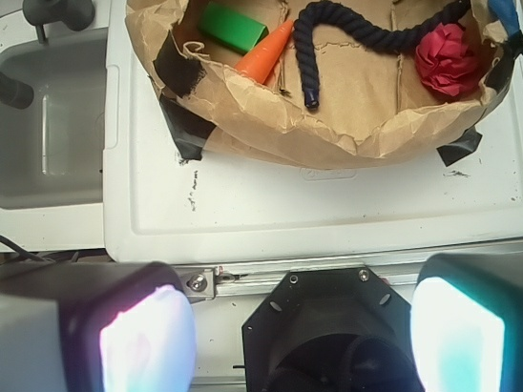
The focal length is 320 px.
narrower than 6 centimetres, the green block?
yes
Estimate how far from the lens the green block is.
28.2 centimetres
